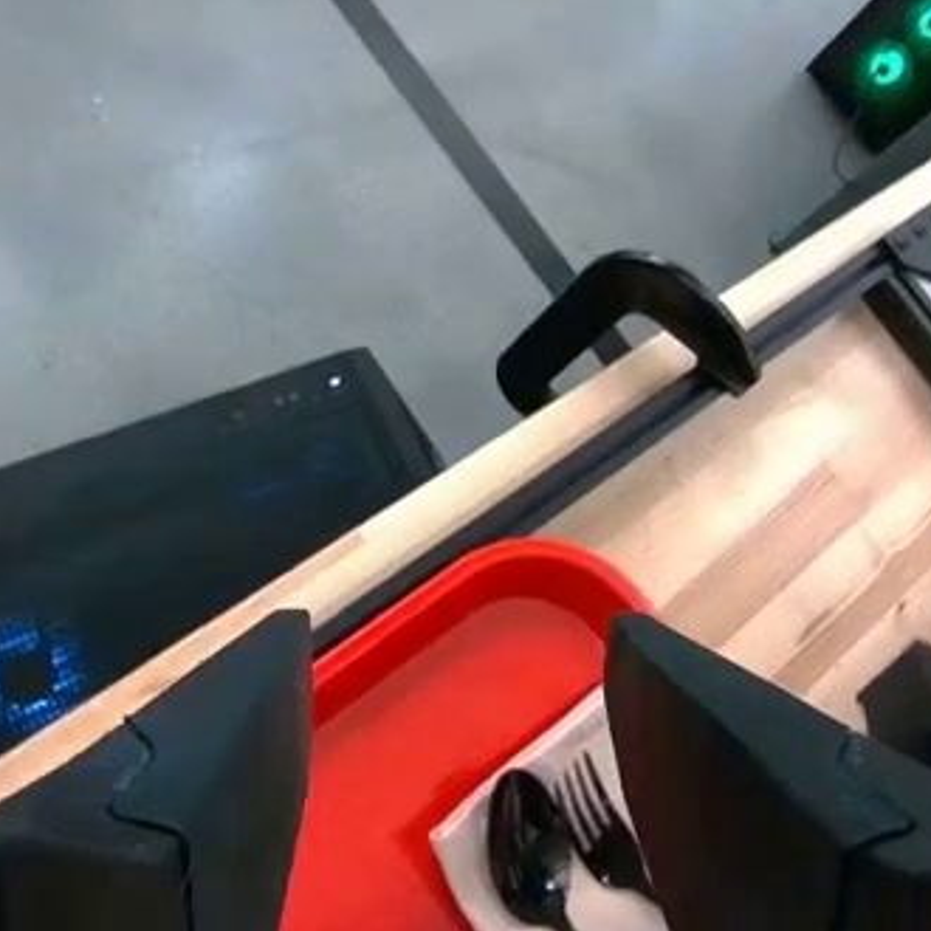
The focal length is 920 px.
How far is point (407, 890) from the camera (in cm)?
35.7
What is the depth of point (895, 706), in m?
0.33
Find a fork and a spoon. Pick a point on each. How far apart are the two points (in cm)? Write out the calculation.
Fork: at (605, 844), depth ≈ 38.0 cm
Spoon: at (526, 833), depth ≈ 35.2 cm
Gap in the image plane ≈ 4.0 cm
Depth gap = 38.0 - 35.2 = 2.8 cm
Distance = √(gap in the image plane² + depth gap²) = √(4.0² + 2.8²) = 4.9 cm
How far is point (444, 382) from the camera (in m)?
1.45
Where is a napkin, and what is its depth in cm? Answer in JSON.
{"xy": [619, 921], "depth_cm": 37.2}
